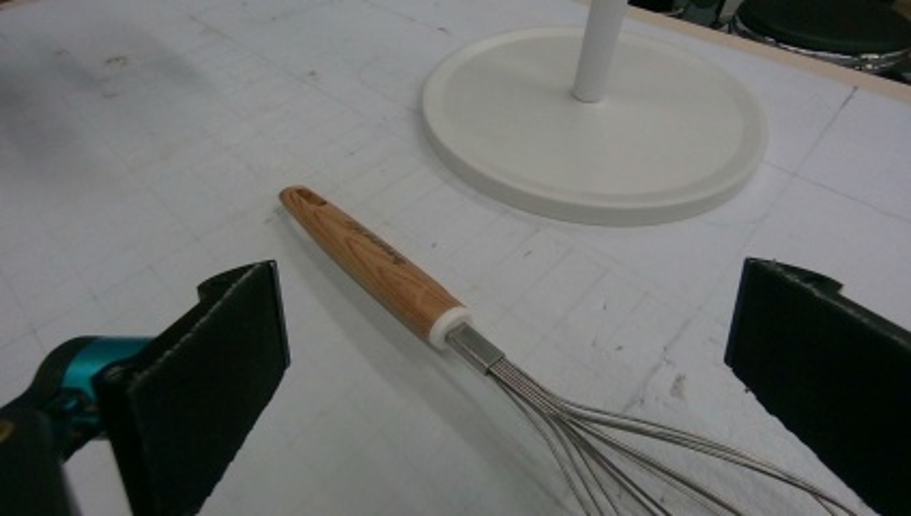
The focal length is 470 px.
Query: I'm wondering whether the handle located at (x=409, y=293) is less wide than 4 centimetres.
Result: Yes.
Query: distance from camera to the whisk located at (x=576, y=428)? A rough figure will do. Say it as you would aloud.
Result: Sixteen centimetres.
